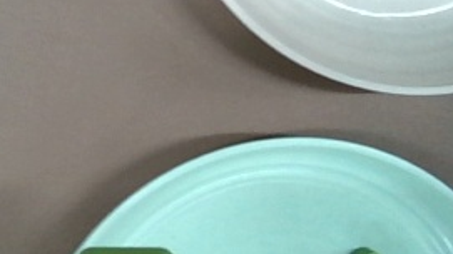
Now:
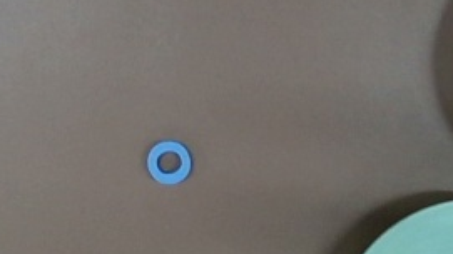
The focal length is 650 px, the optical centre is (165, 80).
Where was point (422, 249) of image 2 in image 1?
[181, 253]
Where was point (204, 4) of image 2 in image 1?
out of view
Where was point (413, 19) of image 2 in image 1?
out of view
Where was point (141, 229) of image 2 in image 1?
out of view
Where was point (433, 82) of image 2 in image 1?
out of view
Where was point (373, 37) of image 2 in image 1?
out of view
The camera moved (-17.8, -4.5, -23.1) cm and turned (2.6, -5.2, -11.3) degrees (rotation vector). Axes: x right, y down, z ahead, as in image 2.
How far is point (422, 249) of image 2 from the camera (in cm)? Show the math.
In image 1: (181, 253)
Lens distortion: small
Without the rotation = (181, 253) rotated by (-2.6, 5.2, 11.3) degrees = (203, 291)
Parallax in x = 203 - 422 = -219 px
Pixels from centre = 203 - 165 = 38 px
Depth = (focal length * move right - pixels from centre * move ahead) / parallax = (650 * (-17.8) - 38 * (-23.1)) / (-219) = (-11570 - (-877.8)) / (-219) = -10692.2 / (-219) = 48.8 cm
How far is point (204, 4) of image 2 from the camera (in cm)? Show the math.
In image 1: out of view, so can't triangulate
Depth by eye: about 48.7 cm
